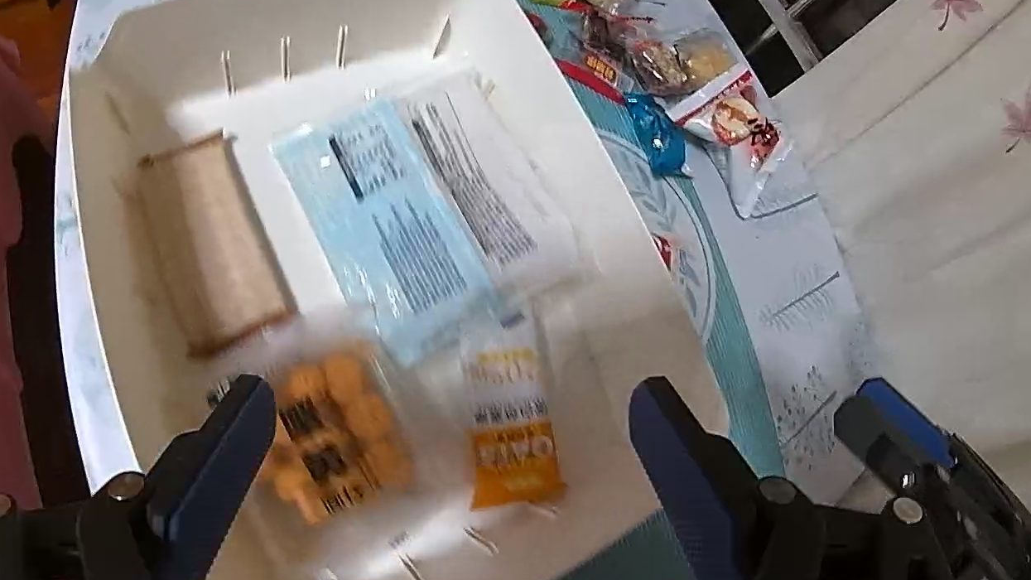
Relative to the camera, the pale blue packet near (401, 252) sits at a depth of 25.7 cm.
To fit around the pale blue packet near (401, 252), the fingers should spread 7.0 cm.
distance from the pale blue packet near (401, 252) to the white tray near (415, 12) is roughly 16.2 cm
